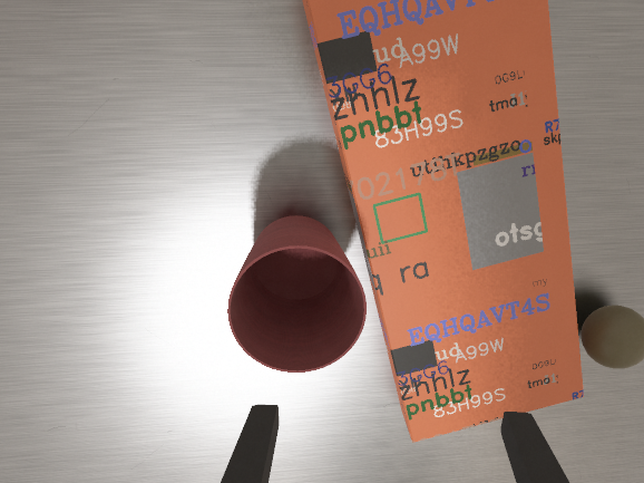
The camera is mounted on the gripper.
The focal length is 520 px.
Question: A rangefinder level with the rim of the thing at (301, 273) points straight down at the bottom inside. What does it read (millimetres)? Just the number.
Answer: 67

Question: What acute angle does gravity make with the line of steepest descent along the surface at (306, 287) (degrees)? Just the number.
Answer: 90

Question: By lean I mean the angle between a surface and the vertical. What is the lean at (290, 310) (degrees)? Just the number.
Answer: 5

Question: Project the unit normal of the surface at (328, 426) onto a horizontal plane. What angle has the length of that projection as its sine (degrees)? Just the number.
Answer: 0

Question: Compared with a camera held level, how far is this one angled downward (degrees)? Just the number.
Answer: 73

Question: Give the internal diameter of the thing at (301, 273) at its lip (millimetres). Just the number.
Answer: 55

